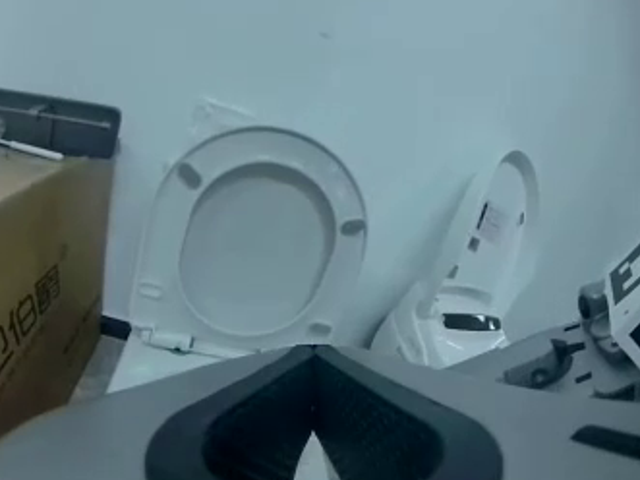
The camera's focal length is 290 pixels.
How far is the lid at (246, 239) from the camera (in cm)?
47.4
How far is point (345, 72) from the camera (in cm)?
68.2
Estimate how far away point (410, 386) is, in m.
0.076
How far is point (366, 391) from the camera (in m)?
0.076
